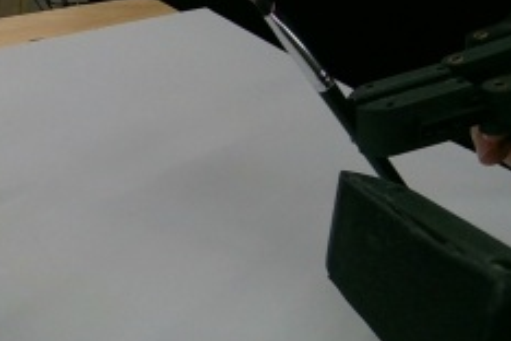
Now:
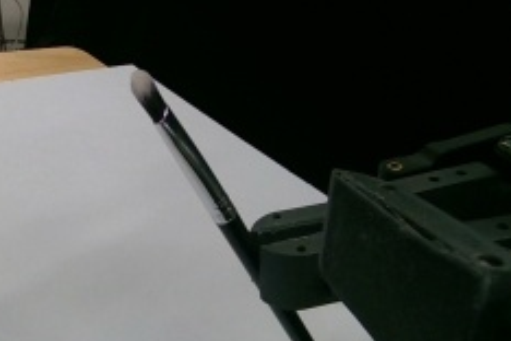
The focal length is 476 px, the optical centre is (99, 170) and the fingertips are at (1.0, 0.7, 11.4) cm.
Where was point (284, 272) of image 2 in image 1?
[378, 122]
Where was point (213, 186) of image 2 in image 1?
[313, 60]
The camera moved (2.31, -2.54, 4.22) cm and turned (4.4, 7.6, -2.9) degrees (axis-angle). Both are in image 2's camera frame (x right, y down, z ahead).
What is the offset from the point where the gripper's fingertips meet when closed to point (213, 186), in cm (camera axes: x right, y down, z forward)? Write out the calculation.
Same point in image 1: (313, 60)
Lens distortion: small
With the camera's turn undone = (313, 60) rotated by (-4.4, -7.6, 2.9) degrees = (243, 111)
Parallax in y = 111 - 186 = -75 px
Pixels from centre = 111 - 170 = -59 px
Depth = (focal length * move down - pixels from centre * move ahead) / parallax = (476 * (-2.54) - (-59) * 4.22) / (-75) = (-1209.04 - (-248.98)) / (-75) = -960.06 / (-75) = 12.8 cm
Right of the camera = (x - centre x) * depth / focal length = (213 - 99) * 12.8 / 476 = 3.1 cm
Down from the camera = (y - centre y) * depth / focal length = (186 - 170) * 12.8 / 476 = 0.4 cm
Offset = (right, down, depth) - fingertips = (3.1, 0.4, 12.8) - (1.0, 0.7, 11.4) = (2.1, -0.3, 1.4) cm
Would closing now pinch that exact spot? maybe
